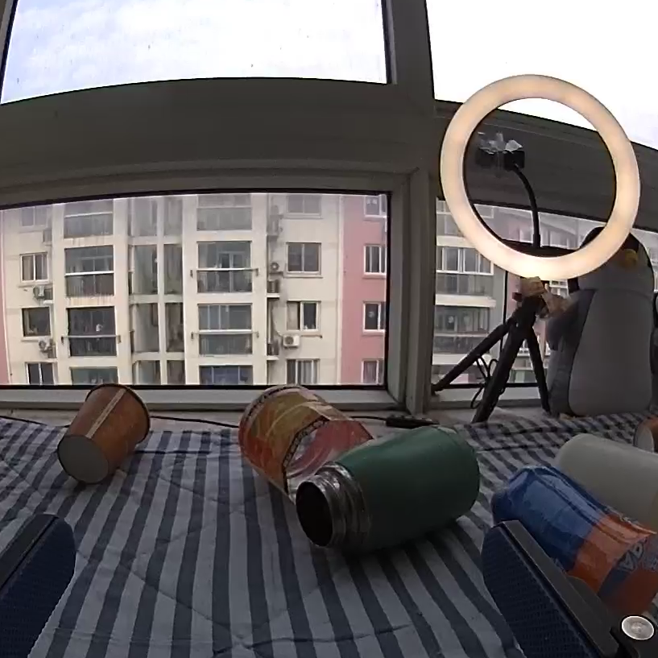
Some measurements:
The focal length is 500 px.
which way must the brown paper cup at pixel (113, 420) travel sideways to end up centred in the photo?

right

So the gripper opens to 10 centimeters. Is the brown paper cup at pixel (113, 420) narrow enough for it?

yes

